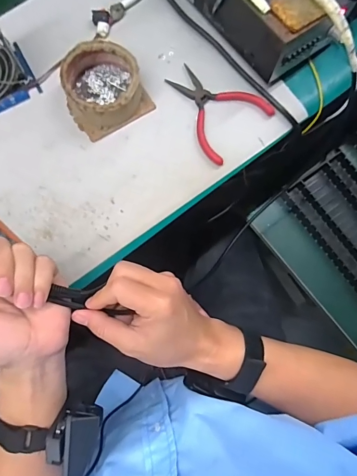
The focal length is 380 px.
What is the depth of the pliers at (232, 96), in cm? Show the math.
Opposite edges: (164, 80), (275, 113)
Real span parallel to the image plane ~ 13.6 cm
Span in pixels = sqrt((275 - 164)**2 + (113 - 80)**2) = 116 px
Distance = focal length * real span / span in pixels = 380 * 13.6 / 116 = 44.6 cm
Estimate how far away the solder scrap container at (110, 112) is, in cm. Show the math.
Opposite edges: (81, 42), (123, 126)
Real span parallel to the image plane ~ 10.6 cm
Span in pixels = sqrt((123 - 81)**2 + (126 - 42)**2) = 94 px
Distance = focal length * real span / span in pixels = 380 * 10.6 / 94 = 42.9 cm
